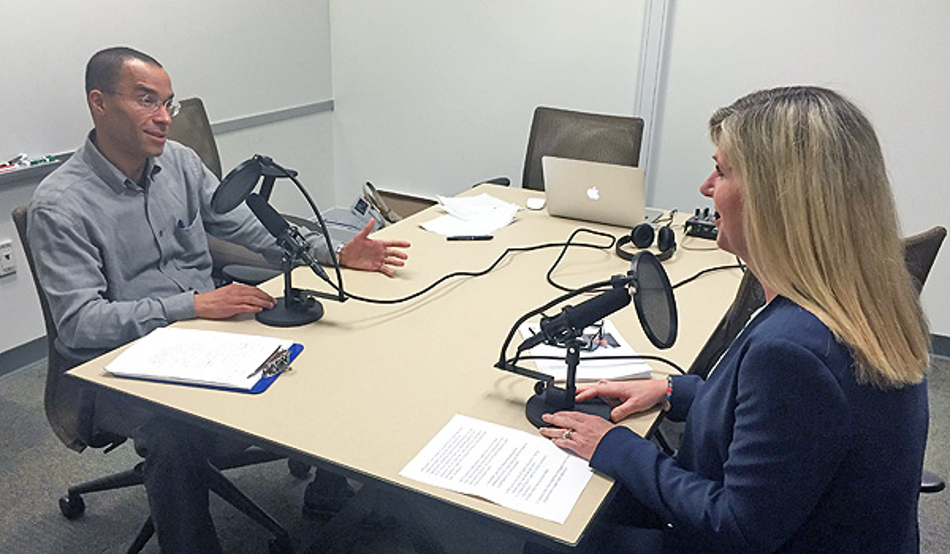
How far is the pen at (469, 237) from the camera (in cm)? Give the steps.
Opposite edges: (445, 238), (493, 237)
Physical size across the line of sight ≈ 14.7 cm
Apparent size = √((493 - 445)² + (238 - 237)²) = 48 px
Focal length ≈ 750 px
Depth = focal length · physical size / apparent size = 750 · 14.7 / 48 = 229.7 cm
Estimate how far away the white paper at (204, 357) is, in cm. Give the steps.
Opposite edges: (105, 371), (302, 347)
Physical size across the line of sight ≈ 39.2 cm
Apparent size = √((302 - 105)² + (371 - 347)²) = 198 px
Depth = focal length · physical size / apparent size = 750 · 39.2 / 198 = 148.5 cm
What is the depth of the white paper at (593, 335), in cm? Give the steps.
Opposite edges: (535, 368), (651, 366)
Physical size across the line of sight ≈ 23.4 cm
Apparent size = √((651 - 535)² + (368 - 366)²) = 116 px
Depth = focal length · physical size / apparent size = 750 · 23.4 / 116 = 151.3 cm
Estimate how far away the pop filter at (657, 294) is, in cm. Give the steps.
Opposite edges: (642, 251), (665, 349)
Physical size across the line of sight ≈ 16.3 cm
Apparent size = √((665 - 642)² + (349 - 251)²) = 101 px
Depth = focal length · physical size / apparent size = 750 · 16.3 / 101 = 121.0 cm
